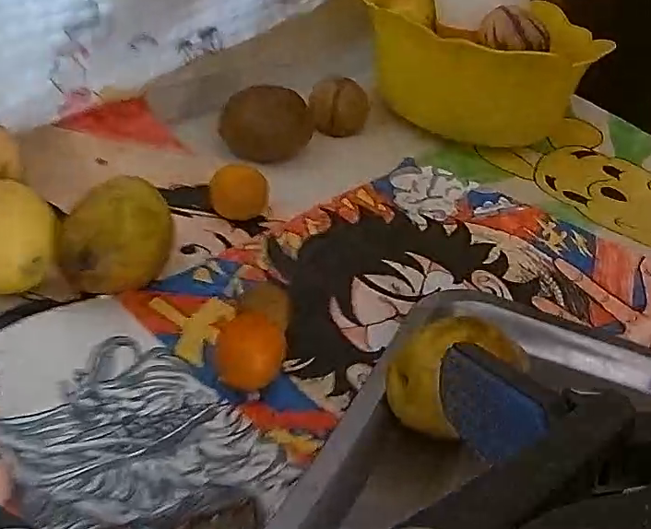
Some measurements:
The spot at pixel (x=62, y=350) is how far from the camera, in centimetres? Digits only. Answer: 28.1
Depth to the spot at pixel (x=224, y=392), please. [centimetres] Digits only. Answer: 29.2
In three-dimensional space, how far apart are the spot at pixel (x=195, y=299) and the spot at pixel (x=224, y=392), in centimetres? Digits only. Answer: 6.4
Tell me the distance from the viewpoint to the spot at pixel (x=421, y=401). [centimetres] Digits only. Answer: 26.8
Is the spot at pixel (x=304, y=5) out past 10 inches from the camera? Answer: Yes.
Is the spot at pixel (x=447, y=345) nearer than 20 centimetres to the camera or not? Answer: No.
